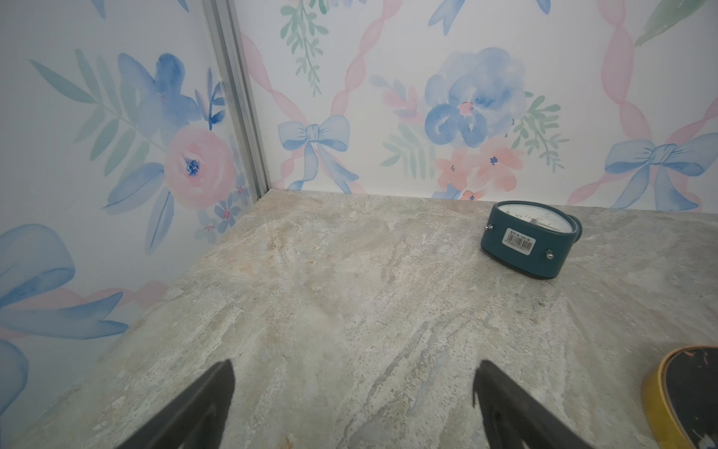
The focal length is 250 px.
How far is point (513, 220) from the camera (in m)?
0.29
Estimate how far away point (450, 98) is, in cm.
41.2
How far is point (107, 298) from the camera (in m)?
0.28
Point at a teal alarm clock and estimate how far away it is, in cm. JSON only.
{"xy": [532, 234], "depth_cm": 27.3}
